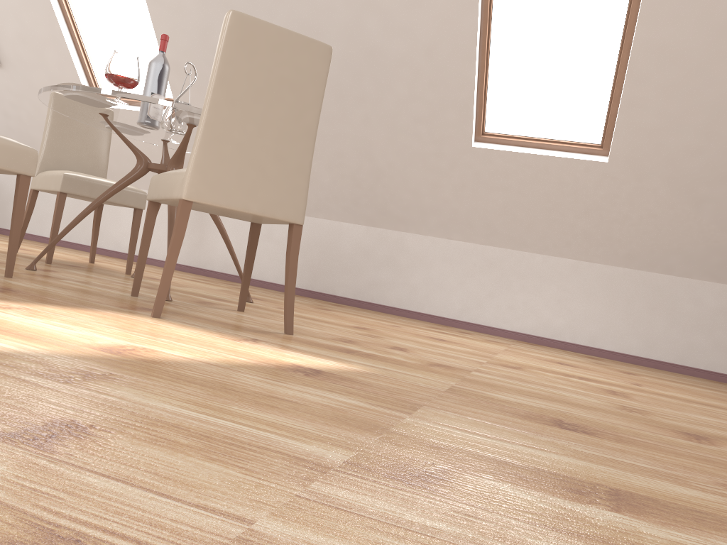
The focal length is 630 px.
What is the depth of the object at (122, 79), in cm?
254.3
